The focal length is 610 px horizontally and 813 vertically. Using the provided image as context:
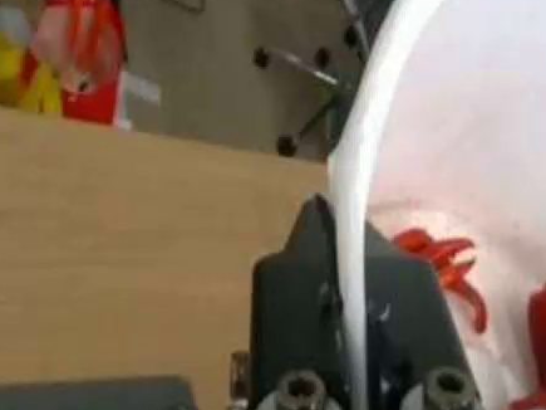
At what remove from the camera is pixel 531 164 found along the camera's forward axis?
0.205 meters

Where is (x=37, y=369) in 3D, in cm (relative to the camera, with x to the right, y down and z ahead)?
(-20.6, 10.8, 53.1)

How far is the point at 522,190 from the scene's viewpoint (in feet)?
0.686

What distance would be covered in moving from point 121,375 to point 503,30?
469mm

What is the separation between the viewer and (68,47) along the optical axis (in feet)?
5.230

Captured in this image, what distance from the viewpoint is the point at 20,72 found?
1.317m

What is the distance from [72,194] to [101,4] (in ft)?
3.500

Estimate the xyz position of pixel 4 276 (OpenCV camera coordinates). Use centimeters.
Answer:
(-24.7, 4.9, 56.2)

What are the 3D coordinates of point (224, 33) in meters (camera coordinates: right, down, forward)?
(-0.188, -0.500, 2.417)

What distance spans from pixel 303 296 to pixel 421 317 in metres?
0.022

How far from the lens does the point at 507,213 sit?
0.699ft

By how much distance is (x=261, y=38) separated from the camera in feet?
8.297

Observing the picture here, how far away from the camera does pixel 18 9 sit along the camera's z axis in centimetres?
162.4

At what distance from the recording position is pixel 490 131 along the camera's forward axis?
19.9cm

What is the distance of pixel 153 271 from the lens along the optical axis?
0.650 meters
